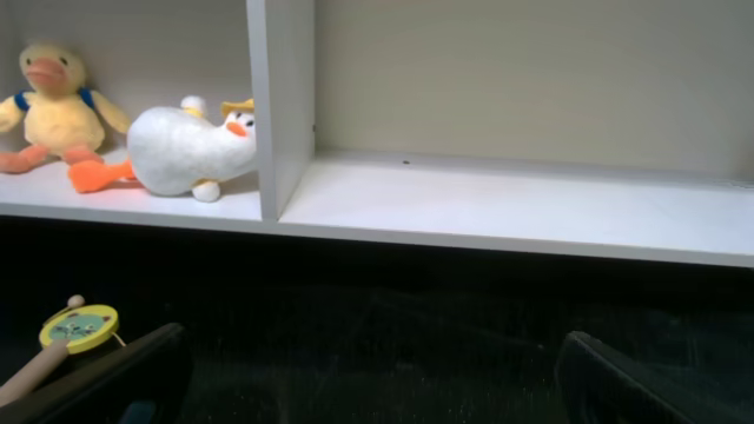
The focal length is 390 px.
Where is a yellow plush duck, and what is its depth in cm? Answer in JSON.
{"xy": [64, 128], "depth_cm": 37.8}
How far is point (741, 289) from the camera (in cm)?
40.9
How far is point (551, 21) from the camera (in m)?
0.409
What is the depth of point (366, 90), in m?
0.448
